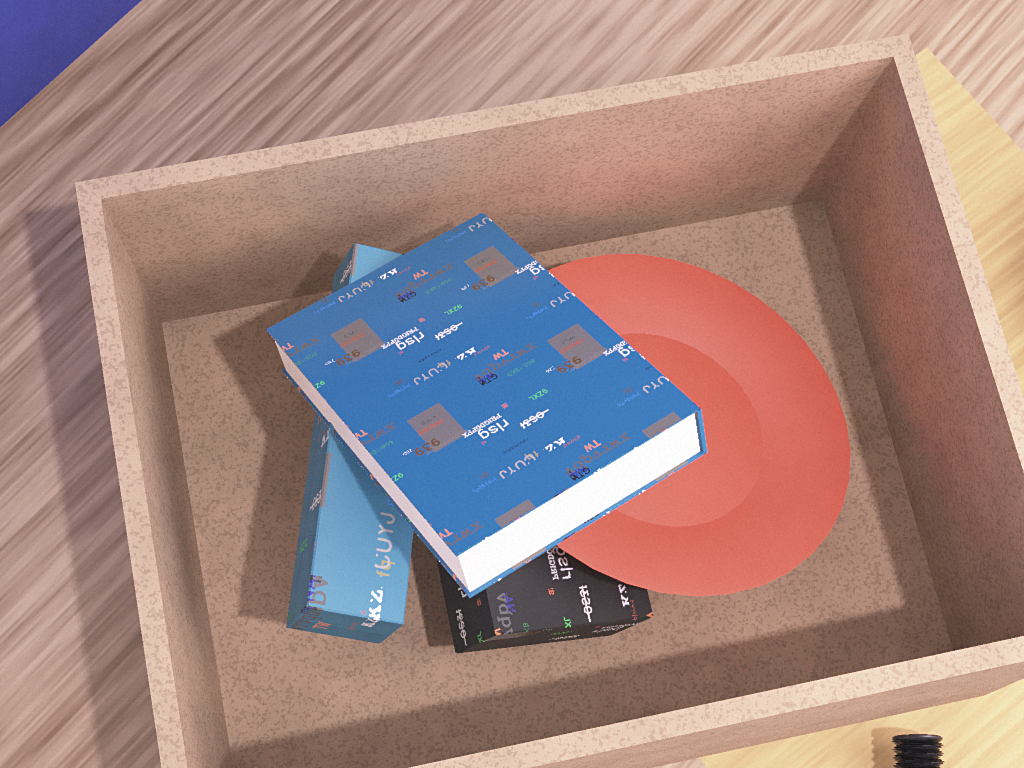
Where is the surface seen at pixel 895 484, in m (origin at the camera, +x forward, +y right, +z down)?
(0.916, 0.208, 0.055)

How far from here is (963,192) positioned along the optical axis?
3.194 feet

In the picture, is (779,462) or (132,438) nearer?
(132,438)

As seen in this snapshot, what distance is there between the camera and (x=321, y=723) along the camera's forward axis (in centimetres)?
86.8

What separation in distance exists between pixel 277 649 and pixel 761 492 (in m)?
0.264

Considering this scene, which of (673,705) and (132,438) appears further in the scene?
(673,705)

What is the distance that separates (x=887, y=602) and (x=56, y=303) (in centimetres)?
48.1

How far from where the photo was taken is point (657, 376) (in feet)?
2.390

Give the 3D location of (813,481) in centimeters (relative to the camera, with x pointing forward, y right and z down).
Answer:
(86.9, 15.5, 5.0)

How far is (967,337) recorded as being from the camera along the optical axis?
2.565ft

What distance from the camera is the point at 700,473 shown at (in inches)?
34.05

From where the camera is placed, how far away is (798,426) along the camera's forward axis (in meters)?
0.888

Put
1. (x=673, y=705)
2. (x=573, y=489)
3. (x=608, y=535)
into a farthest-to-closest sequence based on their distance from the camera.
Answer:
(x=673, y=705) → (x=608, y=535) → (x=573, y=489)

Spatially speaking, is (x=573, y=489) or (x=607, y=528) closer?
(x=573, y=489)

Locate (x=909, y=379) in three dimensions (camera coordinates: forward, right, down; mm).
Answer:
(875, 206, -2)

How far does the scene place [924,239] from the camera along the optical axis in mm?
813

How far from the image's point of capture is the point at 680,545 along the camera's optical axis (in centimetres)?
83.3

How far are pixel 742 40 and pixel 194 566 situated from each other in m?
0.443

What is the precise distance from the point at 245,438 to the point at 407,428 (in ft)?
0.673

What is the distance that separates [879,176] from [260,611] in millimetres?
391

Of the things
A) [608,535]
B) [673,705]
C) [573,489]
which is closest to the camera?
[573,489]

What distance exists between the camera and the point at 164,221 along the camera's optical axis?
80.9cm

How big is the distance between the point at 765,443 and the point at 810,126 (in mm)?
166
